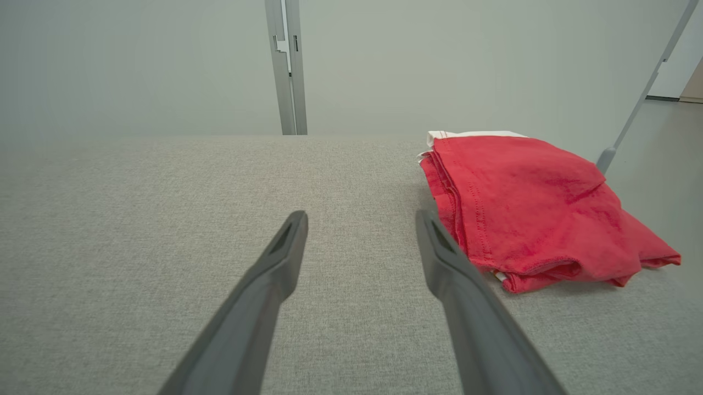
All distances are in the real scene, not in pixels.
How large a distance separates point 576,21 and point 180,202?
0.925 metres

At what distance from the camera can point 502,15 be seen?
0.618 metres

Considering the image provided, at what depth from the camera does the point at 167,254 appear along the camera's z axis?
234mm

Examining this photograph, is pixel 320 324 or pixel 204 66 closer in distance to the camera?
pixel 320 324

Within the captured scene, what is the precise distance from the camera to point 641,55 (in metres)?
0.684

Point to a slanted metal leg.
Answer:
(631, 122)

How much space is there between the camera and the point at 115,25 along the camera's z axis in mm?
574

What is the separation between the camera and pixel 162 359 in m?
0.172

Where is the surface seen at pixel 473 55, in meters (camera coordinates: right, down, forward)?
(0.312, -0.354, 0.673)

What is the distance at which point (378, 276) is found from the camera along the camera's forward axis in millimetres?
228

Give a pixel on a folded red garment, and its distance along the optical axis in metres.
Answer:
[526,203], 0.234 metres

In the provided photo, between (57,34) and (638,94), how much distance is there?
5.060 ft

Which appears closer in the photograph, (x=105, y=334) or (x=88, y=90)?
(x=105, y=334)

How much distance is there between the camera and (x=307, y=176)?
34.3 cm

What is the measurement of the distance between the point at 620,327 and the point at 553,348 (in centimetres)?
7.1

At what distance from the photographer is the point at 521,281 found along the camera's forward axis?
0.217m

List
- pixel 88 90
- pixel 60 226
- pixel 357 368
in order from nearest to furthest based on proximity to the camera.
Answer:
pixel 357 368 < pixel 60 226 < pixel 88 90

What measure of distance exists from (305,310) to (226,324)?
5.91 inches

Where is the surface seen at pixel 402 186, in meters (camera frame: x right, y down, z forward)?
(0.065, -0.011, 0.335)
